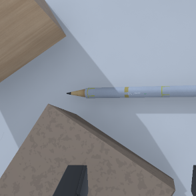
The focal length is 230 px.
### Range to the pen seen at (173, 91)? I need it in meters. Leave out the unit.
0.164

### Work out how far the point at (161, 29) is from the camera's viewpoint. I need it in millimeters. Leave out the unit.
186

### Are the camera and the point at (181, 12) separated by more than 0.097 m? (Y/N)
Y

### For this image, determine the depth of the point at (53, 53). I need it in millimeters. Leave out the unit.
211

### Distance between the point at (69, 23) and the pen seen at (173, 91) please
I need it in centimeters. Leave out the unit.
11.4

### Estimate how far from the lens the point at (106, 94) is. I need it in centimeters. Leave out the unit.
17.9

